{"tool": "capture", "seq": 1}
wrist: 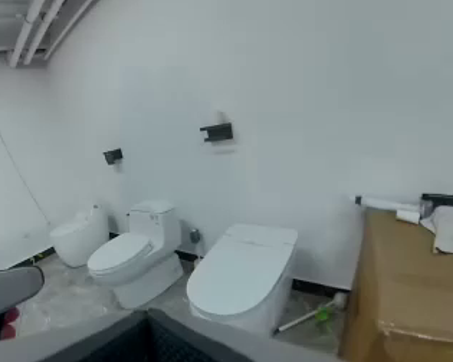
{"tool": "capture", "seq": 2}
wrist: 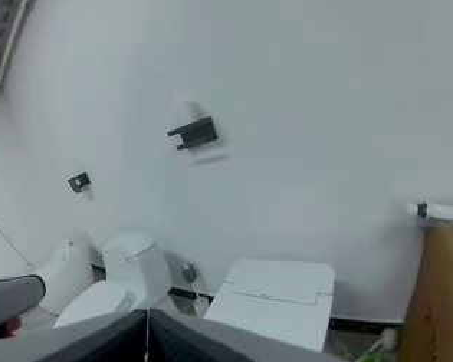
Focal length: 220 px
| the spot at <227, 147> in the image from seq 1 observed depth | 1.36 m |
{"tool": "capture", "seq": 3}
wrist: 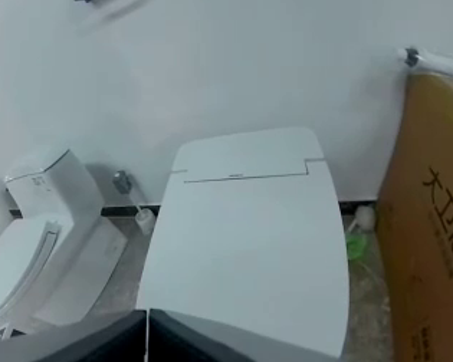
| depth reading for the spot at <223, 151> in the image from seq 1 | 1.38 m |
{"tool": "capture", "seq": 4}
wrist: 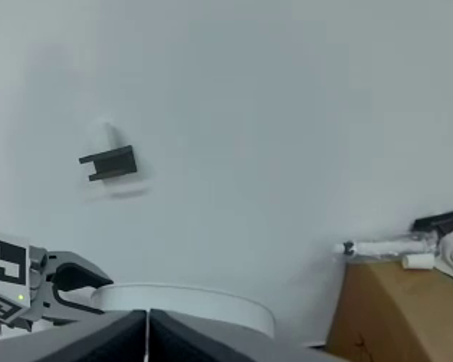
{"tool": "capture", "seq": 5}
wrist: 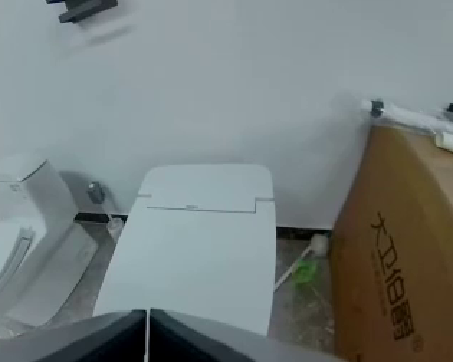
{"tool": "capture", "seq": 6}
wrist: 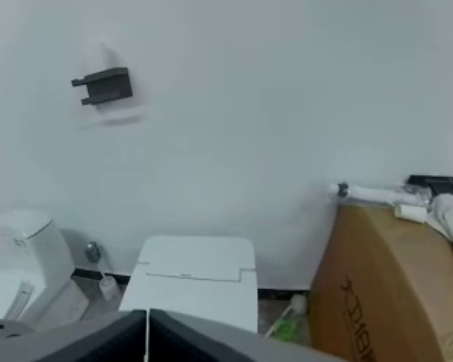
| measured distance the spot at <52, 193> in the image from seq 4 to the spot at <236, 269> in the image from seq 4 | 0.85 m |
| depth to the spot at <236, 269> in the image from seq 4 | 0.81 m |
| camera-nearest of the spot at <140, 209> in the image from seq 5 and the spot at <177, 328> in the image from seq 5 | The spot at <177, 328> in the image from seq 5 |
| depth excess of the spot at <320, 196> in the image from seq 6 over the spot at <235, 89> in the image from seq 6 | 0.15 m |
